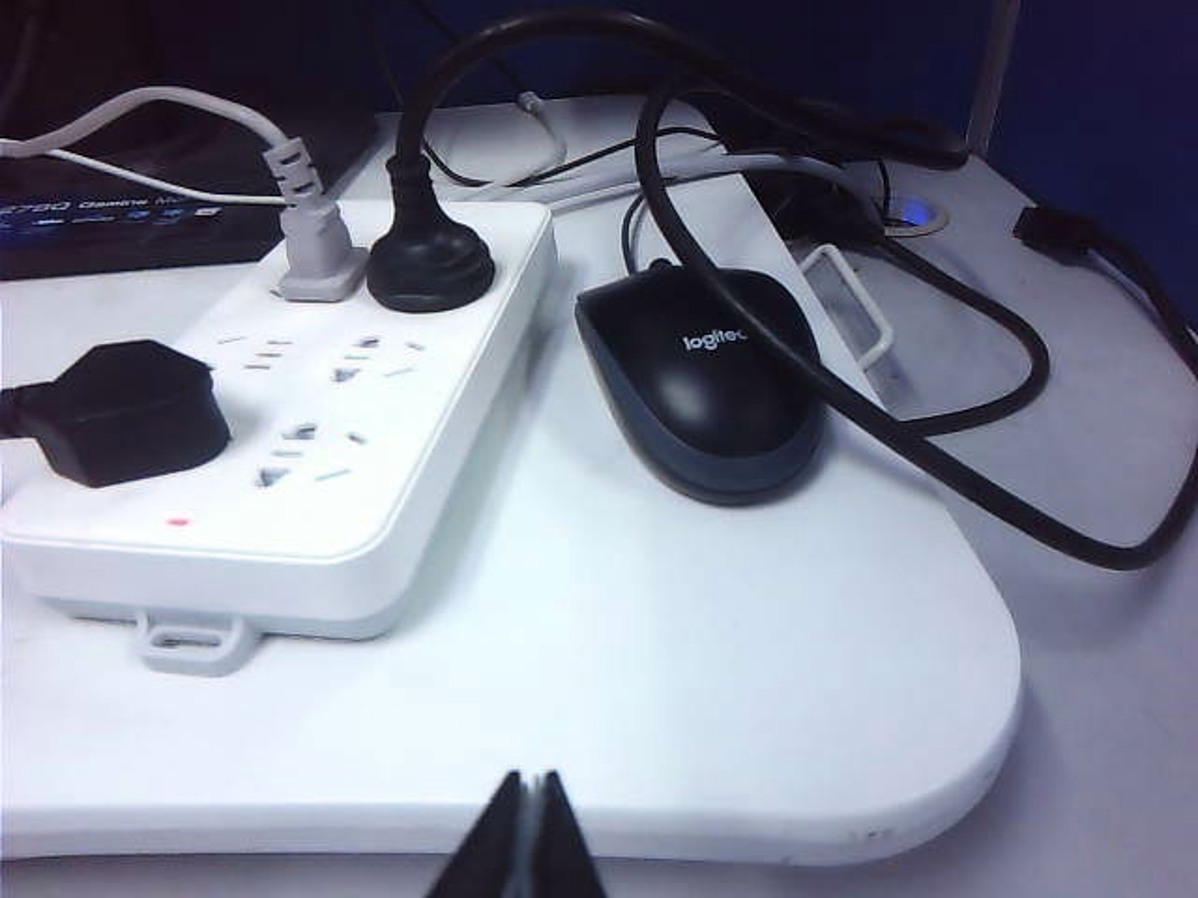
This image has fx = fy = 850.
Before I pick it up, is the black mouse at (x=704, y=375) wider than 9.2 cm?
no
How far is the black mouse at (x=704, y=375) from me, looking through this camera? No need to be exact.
Depth: 21 cm.
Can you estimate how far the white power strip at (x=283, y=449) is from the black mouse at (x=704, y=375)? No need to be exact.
Estimated: 10 cm.
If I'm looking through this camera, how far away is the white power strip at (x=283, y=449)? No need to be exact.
19 cm from the camera.
